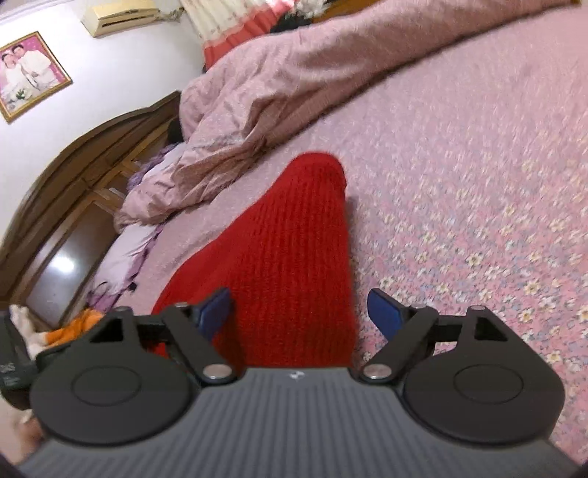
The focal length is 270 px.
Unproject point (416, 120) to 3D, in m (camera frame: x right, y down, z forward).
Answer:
(0.167, -0.152, 0.343)

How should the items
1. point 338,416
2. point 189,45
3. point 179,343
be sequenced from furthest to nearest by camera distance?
point 189,45, point 179,343, point 338,416

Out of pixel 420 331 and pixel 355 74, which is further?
pixel 355 74

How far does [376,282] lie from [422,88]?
14.63 inches

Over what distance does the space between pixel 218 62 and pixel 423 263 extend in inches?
50.21

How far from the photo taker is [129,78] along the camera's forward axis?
1.569 meters

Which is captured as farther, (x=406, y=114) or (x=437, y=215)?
(x=406, y=114)

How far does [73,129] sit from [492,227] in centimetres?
187.9

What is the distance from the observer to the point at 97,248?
103.0 cm

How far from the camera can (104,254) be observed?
1.029 metres

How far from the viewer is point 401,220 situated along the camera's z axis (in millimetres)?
236

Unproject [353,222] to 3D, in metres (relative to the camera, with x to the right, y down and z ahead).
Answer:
(0.057, -0.005, 0.277)

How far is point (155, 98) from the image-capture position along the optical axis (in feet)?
5.778

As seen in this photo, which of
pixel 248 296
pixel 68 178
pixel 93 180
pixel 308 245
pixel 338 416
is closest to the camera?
pixel 338 416

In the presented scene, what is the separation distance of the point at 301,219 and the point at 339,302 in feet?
0.193

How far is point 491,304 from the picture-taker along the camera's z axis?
133mm

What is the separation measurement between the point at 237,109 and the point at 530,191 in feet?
2.230

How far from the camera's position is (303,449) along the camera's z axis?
0.035 m

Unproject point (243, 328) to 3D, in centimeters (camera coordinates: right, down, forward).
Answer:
(-2.8, 5.2, 13.1)

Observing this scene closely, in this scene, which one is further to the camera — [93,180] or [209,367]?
[93,180]

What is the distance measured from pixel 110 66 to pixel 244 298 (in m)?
2.276

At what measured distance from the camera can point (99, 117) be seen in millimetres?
1318

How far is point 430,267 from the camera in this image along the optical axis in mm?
183
